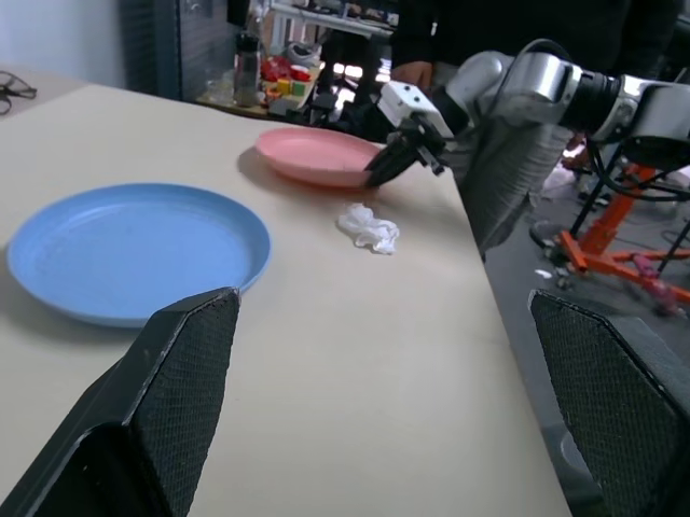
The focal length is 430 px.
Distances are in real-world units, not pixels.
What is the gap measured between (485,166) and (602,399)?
3.014ft

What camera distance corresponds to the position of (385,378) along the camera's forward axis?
295 millimetres

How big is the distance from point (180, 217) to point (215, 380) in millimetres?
336

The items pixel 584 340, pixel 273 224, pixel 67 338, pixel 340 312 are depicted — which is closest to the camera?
pixel 584 340

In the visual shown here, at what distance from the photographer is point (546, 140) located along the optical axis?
0.845 metres

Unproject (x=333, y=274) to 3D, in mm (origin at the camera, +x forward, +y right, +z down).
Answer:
(383, -12, 10)

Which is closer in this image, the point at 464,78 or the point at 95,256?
the point at 95,256

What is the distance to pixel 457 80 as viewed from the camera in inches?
18.20

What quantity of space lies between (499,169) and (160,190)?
2.383 feet

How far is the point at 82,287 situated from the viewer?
0.295 m

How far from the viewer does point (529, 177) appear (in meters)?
0.888

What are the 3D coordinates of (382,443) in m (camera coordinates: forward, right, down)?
(0.254, 0.021, 0.109)

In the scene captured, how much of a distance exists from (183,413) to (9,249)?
30.3cm

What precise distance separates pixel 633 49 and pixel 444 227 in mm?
651

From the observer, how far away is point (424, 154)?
0.473 m

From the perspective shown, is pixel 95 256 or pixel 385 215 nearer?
pixel 95 256

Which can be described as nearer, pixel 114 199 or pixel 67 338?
pixel 67 338

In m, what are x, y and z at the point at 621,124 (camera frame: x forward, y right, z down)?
(0.432, 0.286, -0.145)

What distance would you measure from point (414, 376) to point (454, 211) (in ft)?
0.979

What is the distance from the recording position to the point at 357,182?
50.8cm

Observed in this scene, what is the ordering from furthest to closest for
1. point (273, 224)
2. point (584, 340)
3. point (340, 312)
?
1. point (273, 224)
2. point (340, 312)
3. point (584, 340)

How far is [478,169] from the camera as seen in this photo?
3.076ft

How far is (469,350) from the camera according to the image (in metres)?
0.339
